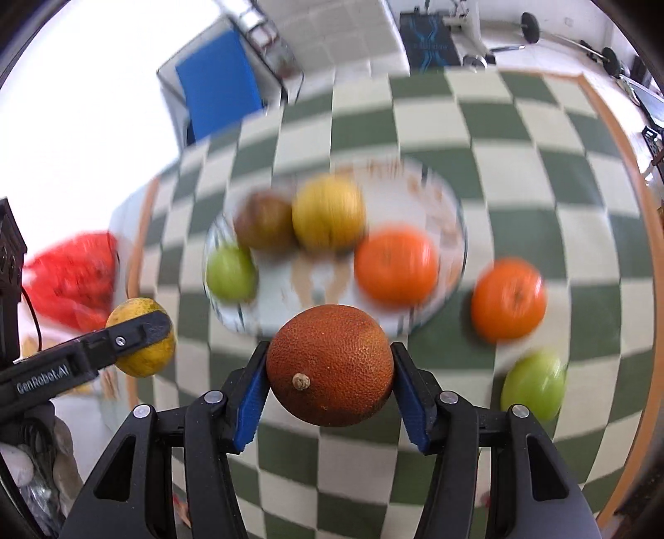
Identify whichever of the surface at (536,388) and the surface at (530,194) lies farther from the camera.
surface at (530,194)
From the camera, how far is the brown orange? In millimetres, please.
87
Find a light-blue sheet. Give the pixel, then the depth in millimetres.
not in frame
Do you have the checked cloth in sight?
yes
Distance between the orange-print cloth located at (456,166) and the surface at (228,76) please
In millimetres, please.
not in frame
